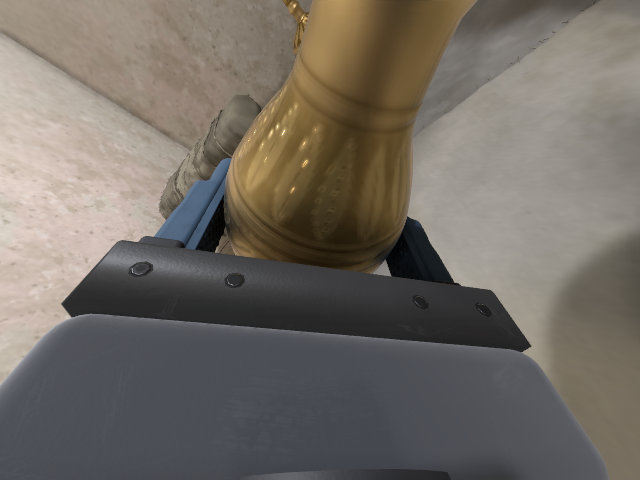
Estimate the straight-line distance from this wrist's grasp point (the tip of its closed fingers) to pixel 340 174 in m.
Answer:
0.08

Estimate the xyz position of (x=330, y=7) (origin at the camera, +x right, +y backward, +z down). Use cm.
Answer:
(0.2, -4.9, -4.7)

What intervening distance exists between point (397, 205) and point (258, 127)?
0.177 feet

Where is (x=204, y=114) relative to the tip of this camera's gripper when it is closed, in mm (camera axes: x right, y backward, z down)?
(-690, -1305, -725)

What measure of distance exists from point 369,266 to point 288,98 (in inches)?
2.59

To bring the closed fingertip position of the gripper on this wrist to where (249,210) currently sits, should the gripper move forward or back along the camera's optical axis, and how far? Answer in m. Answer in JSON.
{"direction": "back", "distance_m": 0.065}

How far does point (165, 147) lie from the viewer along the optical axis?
4.849 ft

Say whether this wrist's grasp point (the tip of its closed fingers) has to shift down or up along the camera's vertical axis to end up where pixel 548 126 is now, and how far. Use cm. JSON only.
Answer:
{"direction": "up", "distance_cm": 13.9}

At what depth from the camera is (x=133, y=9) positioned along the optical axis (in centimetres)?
107.6

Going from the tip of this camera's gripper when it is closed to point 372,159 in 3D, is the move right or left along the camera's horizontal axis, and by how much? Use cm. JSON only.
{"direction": "right", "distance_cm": 2.0}

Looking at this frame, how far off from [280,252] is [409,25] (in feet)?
0.23

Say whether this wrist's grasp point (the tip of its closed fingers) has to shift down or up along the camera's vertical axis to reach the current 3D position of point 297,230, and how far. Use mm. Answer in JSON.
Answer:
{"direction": "down", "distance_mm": 28}

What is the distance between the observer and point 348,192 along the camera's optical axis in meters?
0.07

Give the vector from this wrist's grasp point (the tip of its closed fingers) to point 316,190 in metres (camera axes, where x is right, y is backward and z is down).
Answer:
(0.004, 0.077, 0.016)

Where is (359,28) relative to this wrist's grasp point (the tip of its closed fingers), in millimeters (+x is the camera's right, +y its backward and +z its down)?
(13, 101, -11)

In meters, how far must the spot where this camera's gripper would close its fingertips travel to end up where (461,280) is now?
0.31

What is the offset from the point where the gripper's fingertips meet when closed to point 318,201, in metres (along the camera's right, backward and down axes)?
(0.005, 0.076, 0.019)

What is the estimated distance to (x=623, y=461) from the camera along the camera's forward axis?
0.21 metres

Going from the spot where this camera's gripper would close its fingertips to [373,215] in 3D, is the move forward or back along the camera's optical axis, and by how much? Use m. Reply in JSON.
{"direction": "back", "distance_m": 0.070}

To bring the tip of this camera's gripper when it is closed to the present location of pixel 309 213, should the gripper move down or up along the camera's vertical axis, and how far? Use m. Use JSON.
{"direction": "down", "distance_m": 0.023}
